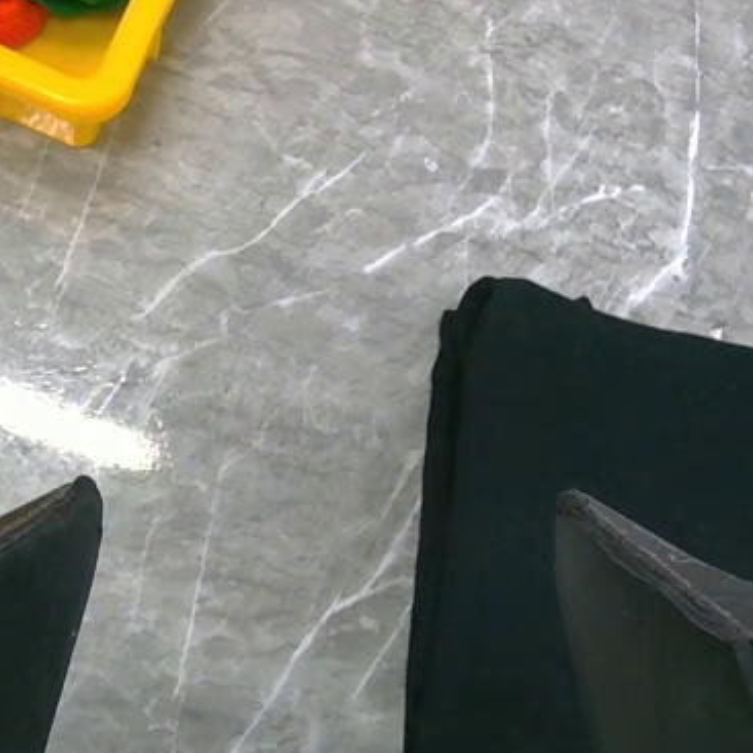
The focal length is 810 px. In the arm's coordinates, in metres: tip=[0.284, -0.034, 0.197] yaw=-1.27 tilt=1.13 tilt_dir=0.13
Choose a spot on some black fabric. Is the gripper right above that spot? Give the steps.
Black fabric: pixel (690, 431)
Spot straight below the gripper: (186, 548)
Gap right in the picture ≈ 0.242 m
Gap up in the picture ≈ 0.063 m
Picture right, in the arm's axes = (cos(yaw), sin(yaw)) = (cos(-1.27), sin(-1.27)) = (0.296, -0.955)
Picture up, in the arm's axes = (-sin(yaw), cos(yaw)) = (0.955, 0.296)
Move = gap right × picture right + gap up × picture up = 0.242 × (0.296, -0.955) + 0.063 × (0.955, 0.296) = (0.132, -0.212) m
New position = tip + move = (0.284, -0.034) + (0.132, -0.212) = (0.416, -0.246) m
Length of the move = √(0.132² + (-0.212)²) = 0.250 m
Lined up (within 0.02 m)? 0.250 ≥ 0.02, so no
